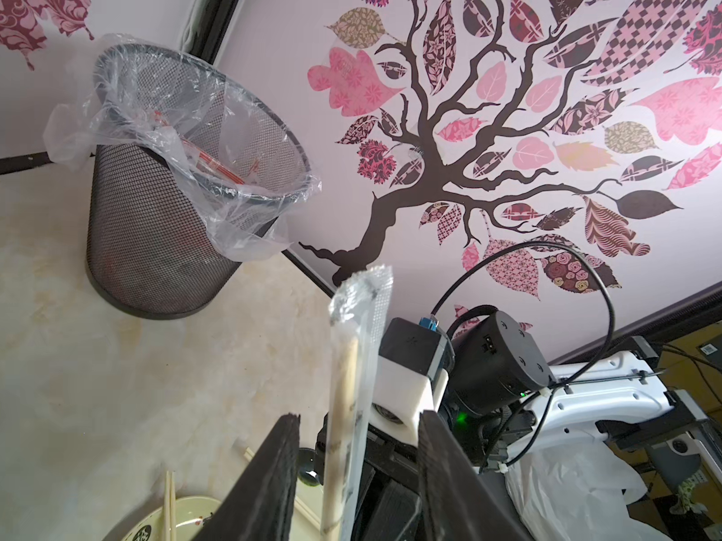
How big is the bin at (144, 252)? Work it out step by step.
Actual size ~ 24.9 cm
Edges: (93, 179), (317, 184)
Apparent size = sqrt((317 - 93)**2 + (184 - 179)**2) = 224 px
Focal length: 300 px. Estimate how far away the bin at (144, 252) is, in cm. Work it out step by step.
Depth = focal length * actual size / apparent size = 300 * 24.9 / 224 = 33.3 cm
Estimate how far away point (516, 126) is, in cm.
55.0
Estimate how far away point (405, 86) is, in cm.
57.0
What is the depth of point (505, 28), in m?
0.497
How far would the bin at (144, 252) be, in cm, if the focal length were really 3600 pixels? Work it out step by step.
Depth = focal length * actual size / apparent size = 3600 * 24.9 / 224 = 400.2 cm
